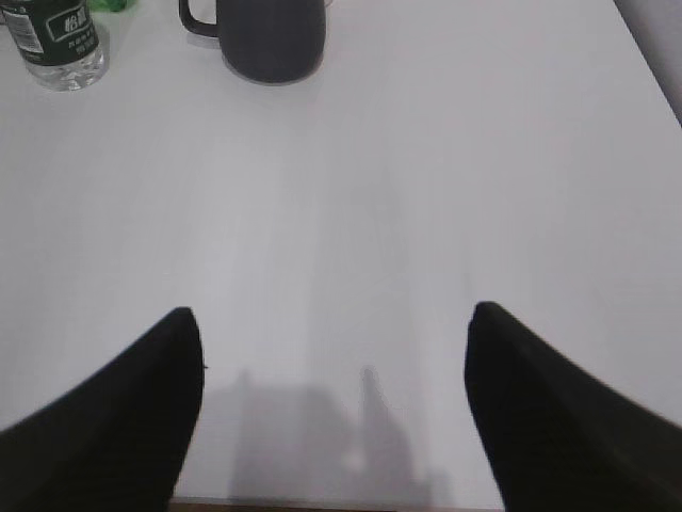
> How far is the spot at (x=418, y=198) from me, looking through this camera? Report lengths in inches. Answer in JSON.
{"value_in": 14.3}
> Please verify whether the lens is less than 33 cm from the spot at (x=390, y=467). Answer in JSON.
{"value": true}
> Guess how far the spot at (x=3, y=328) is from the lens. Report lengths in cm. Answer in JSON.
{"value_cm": 29.3}
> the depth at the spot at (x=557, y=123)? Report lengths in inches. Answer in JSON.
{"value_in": 16.3}
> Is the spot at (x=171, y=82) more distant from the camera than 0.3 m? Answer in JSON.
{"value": true}
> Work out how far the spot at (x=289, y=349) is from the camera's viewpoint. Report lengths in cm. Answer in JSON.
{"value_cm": 29.5}
